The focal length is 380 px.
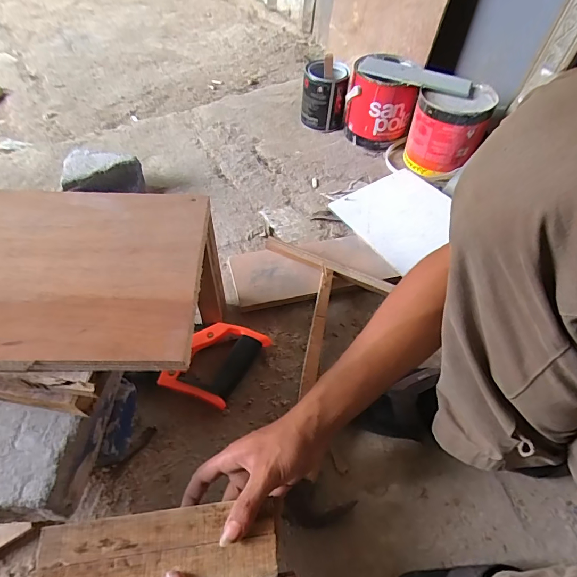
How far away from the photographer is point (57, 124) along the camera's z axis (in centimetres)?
94.0

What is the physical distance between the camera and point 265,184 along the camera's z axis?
2.719 ft

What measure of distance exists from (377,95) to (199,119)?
425 millimetres

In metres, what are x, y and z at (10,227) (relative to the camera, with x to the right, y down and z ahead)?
(-0.296, -0.065, 0.408)

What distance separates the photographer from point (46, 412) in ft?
1.213

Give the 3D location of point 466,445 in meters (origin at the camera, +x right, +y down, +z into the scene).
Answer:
(0.191, 0.168, 0.412)

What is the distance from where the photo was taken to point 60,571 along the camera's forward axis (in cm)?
31.2

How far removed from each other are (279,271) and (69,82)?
903mm

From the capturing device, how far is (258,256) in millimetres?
678

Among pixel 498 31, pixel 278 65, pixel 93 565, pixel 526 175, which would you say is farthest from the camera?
pixel 278 65

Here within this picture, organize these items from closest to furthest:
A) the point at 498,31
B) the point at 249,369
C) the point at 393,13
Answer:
1. the point at 249,369
2. the point at 498,31
3. the point at 393,13

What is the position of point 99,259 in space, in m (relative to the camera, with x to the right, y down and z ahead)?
(-0.191, -0.029, 0.388)

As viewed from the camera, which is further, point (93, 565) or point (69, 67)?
point (69, 67)

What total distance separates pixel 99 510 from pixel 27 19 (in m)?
1.512

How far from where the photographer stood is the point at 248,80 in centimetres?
118.8

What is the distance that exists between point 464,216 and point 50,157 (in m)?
0.896

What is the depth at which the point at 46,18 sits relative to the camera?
1.264 meters

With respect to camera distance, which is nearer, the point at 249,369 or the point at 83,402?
the point at 83,402

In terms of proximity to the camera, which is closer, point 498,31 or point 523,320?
point 523,320

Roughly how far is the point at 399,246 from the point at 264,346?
0.318m

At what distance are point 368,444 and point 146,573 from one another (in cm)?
29.8

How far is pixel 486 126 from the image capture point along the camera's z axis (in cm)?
79.9

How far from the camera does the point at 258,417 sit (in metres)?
0.527
